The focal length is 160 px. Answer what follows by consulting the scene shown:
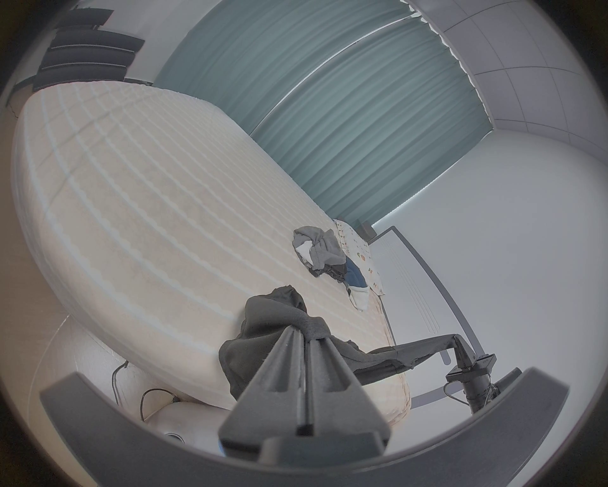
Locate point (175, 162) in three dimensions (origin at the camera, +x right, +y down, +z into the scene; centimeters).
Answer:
(-38.1, -23.9, 38.3)

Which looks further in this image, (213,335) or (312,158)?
(312,158)

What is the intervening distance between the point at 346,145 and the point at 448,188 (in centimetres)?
114.5

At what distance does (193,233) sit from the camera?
325mm

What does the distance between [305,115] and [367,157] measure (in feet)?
2.49

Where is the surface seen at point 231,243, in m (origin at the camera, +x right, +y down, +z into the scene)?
(-0.185, 0.002, 0.399)

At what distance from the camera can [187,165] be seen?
0.42 meters

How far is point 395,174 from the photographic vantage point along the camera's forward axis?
1.59m

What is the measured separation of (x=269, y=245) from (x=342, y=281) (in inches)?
18.02

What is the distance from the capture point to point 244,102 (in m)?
1.29

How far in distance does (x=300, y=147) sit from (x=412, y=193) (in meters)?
1.37

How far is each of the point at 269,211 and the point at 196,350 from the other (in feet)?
1.84

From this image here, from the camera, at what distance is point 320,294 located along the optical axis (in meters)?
0.59

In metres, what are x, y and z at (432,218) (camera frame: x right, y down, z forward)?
(1.170, -0.225, 1.247)

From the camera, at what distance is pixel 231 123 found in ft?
3.47

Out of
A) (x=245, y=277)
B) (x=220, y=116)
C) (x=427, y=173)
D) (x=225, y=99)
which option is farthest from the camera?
(x=427, y=173)

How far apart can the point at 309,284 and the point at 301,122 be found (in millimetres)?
1557

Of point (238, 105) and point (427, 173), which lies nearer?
point (238, 105)

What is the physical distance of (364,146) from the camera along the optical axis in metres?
1.47

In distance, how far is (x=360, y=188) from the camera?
170.8 cm

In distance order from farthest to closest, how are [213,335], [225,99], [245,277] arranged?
[225,99] → [245,277] → [213,335]

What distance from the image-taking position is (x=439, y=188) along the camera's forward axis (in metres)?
1.40

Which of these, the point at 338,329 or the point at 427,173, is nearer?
the point at 338,329
